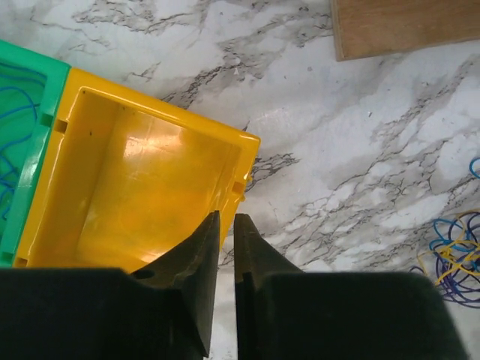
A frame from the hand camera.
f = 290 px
Please say if the yellow bin near 142,187 is on the left or right of the tool.
=> left
Please say if the green bin near 45,90 is on the left or right of the tool.
=> left
How much more forward travel do the fingers need to be level with the yellow bin near 142,187 (cm)? Just the number.
=> 8.0
Would a 3 cm advance of the TCP along its approach vector fall short of the green bin near 45,90? Answer yes or no.
=> Yes.
